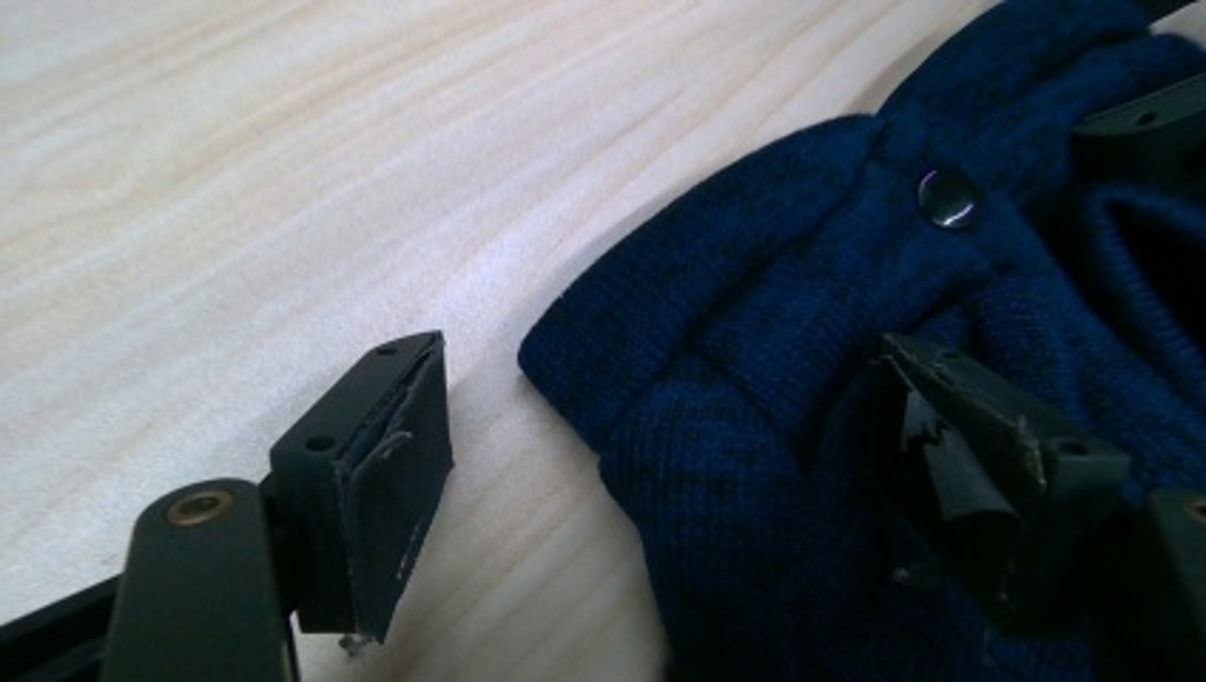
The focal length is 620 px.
Could you tell me the width of the dark snap button at <945, 197> (mm)? Use a full sentence.
Answer:
The real width of the dark snap button at <945, 197> is roughly 10 mm.
Give an estimate of the distance between the garment at <797, 370> and the dark snap button at <945, 197>. I need it in mm. Use a full sentence.
Answer:
The dark snap button at <945, 197> lies at a distance from the garment at <797, 370> of about 44 mm.
